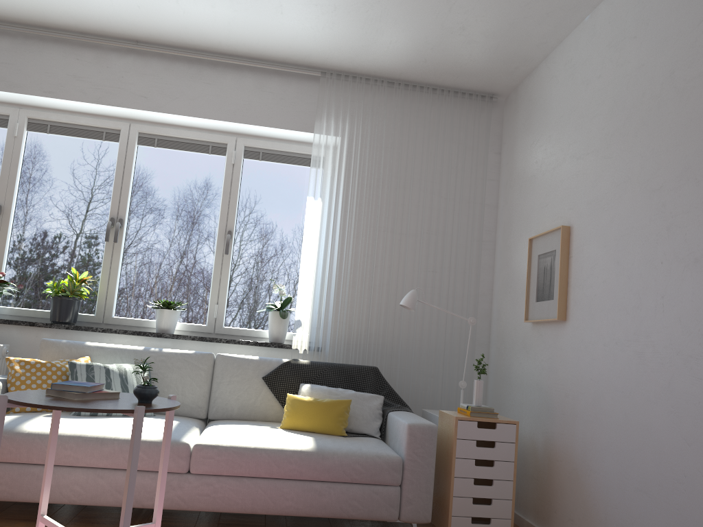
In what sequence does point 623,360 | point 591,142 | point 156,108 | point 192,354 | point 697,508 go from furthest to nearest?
point 156,108, point 192,354, point 591,142, point 623,360, point 697,508

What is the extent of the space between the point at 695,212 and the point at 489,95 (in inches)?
94.2

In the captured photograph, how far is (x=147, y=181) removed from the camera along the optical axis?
174 inches

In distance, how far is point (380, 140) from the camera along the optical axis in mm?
4330

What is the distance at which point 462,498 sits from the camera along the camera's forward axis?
312cm

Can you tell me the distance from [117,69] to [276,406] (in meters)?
2.56

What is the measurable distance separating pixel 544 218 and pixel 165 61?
9.14 feet

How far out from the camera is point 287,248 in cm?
450

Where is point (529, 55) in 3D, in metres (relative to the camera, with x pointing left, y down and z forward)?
(-1.14, -1.41, 3.91)

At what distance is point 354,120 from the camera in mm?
4317

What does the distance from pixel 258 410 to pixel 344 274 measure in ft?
3.63

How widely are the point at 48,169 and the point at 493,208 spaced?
321cm

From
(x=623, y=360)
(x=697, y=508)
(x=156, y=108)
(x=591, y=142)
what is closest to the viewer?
(x=697, y=508)

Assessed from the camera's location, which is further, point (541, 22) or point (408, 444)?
point (541, 22)

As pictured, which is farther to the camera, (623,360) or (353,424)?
(353,424)

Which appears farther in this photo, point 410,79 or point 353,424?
point 410,79

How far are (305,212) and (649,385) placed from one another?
8.95 feet

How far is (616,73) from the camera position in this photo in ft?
10.0

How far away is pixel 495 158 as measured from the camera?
4538 millimetres

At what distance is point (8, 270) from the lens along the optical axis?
421 centimetres

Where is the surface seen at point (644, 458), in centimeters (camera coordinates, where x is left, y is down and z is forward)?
(-121, 76, 252)

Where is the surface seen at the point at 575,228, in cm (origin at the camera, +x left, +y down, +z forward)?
(-122, -25, 330)

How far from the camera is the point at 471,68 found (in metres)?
4.15
